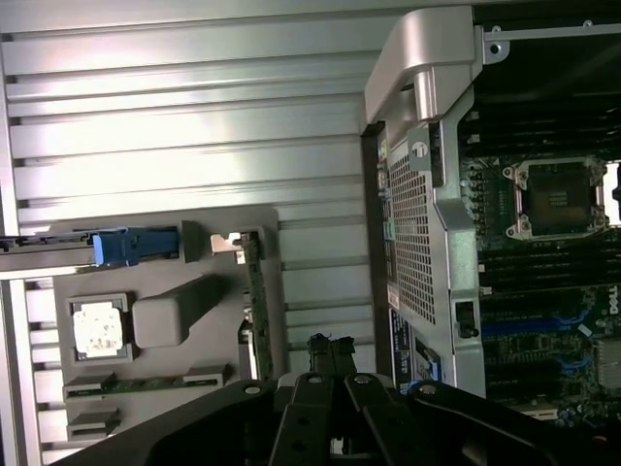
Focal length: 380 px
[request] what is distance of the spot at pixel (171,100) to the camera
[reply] 365 millimeters
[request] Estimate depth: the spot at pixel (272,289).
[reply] 367 millimeters
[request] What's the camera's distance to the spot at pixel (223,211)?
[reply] 367 millimeters
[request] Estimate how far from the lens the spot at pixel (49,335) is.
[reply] 370 millimeters
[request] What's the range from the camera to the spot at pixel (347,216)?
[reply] 370 millimeters
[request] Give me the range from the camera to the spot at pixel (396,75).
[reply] 222 millimeters
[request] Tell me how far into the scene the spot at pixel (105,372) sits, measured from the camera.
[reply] 362 millimeters
